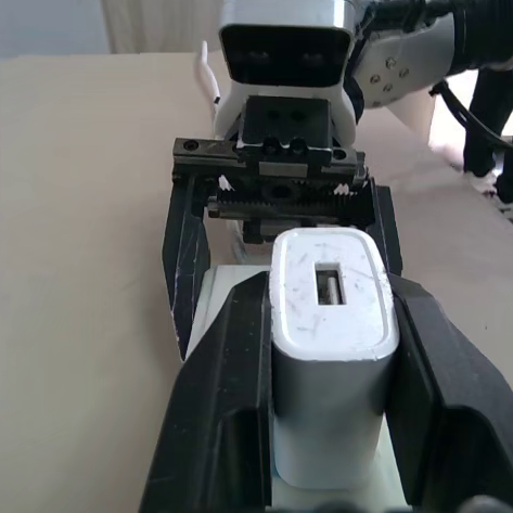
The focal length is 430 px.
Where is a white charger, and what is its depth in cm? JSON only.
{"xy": [335, 333], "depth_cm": 7.1}
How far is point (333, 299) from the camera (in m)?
0.080
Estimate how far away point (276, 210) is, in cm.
17.8
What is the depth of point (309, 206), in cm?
17.6
